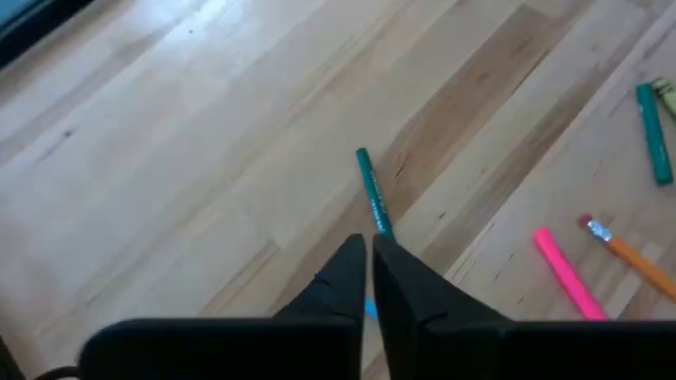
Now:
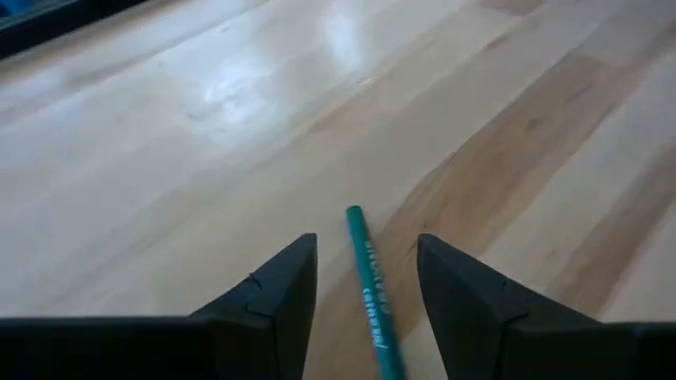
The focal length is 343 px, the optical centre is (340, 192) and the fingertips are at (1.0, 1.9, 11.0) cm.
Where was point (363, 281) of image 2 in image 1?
[370, 195]
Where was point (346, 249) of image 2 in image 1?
[357, 176]
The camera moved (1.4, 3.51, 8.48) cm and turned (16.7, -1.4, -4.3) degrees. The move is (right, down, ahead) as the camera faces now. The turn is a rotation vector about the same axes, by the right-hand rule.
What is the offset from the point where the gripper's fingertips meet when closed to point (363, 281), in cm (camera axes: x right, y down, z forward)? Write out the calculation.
Match in image 1: (370, 195)
Lens distortion: small
Without the rotation = (370, 195) rotated by (-16.7, 1.4, 4.3) degrees = (376, 301)
Shift in y = 301 − 281 = 20 px
Pixels from centre = 301 − 192 = 109 px
Depth = (focal length × move down − pixels from centre × move ahead) / shift = (343 × 3.51 − 109 × 8.48) / 20 = (1203.93 − 924.32) / 20 = 279.61 / 20 = 14.0 cm
Right of the camera = (x − centre x) × depth / focal length = (363 − 340) × 14.0 / 343 = 0.9 cm
Down from the camera = (y − centre y) × depth / focal length = (281 − 192) × 14.0 / 343 = 3.6 cm
Offset = (right, down, depth) − fingertips = (0.9, 3.6, 14.0) − (1.0, 1.9, 11.0) = (-0.1, 1.7, 3.0) cm
Between the fingers? no
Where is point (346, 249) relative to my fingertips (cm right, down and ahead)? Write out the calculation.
Match in image 1: (357, 176)
Lens distortion: small
Without the rotation = (357, 176) rotated by (-16.7, 1.4, 4.3) degrees = (363, 279)
Shift in y = 279 − 249 = 30 px
Pixels from centre = 279 − 192 = 87 px
Depth = (focal length × move down − pixels from centre × move ahead) / shift = (343 × 3.51 − 87 × 8.48) / 30 = (1203.93 − 737.76) / 30 = 466.17 / 30 = 15.5 cm
Right of the camera = (x − centre x) × depth / focal length = (346 − 340) × 15.5 / 343 = 0.3 cm
Down from the camera = (y − centre y) × depth / focal length = (249 − 192) × 15.5 / 343 = 2.6 cm
Offset = (right, down, depth) − fingertips = (0.3, 2.6, 15.5) − (1.0, 1.9, 11.0) = (-0.7, 0.7, 4.5) cm
Between the fingers? no
